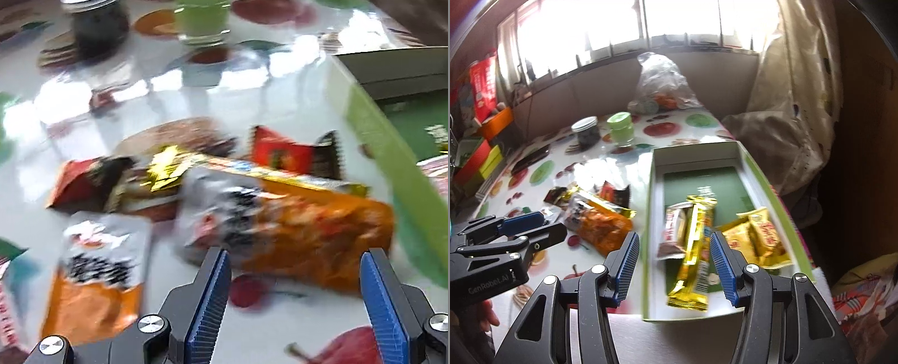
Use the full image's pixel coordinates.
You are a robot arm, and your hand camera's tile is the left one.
Which of the two, the point at (5,76) or the small orange pouch at (97,281), is further from the camera? -> The point at (5,76).
Kindly provide the distance between the point at (280,276) and the green-lidded cup at (201,7). I need it in mm. Roughly is fine. -> Roughly 242 mm.
From the large orange bag at (288,224), how far is the small orange pouch at (97,281)? I need it in mm. Roughly is fine. -> Roughly 109 mm.
